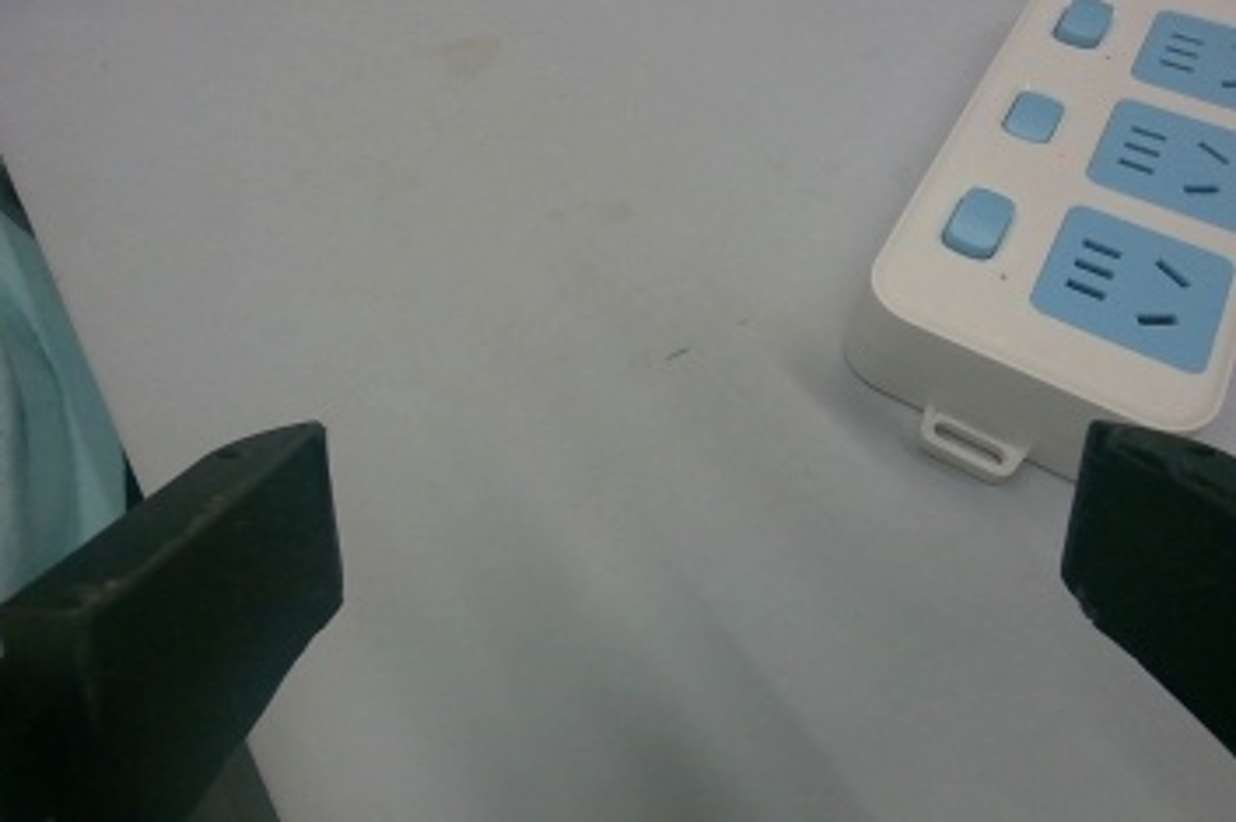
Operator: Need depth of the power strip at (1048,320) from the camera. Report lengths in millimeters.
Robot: 152 mm
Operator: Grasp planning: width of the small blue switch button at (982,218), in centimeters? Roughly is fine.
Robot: 1 cm
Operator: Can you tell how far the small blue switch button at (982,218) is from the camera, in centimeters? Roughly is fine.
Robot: 16 cm
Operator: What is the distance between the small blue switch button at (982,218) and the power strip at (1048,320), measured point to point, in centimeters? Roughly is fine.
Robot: 3 cm
